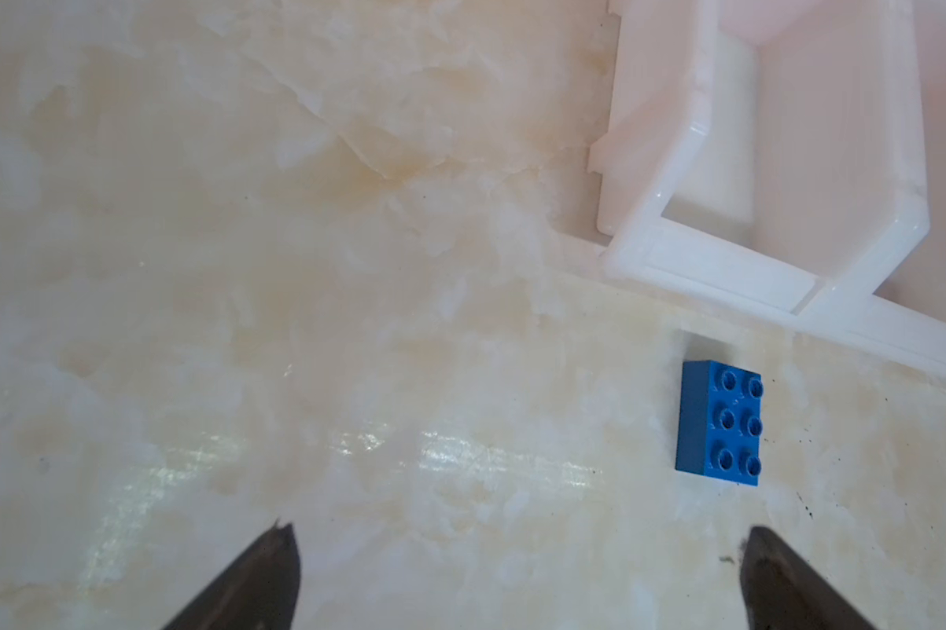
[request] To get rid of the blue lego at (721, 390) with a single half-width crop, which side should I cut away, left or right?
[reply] right
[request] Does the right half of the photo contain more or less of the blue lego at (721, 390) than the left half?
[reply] more
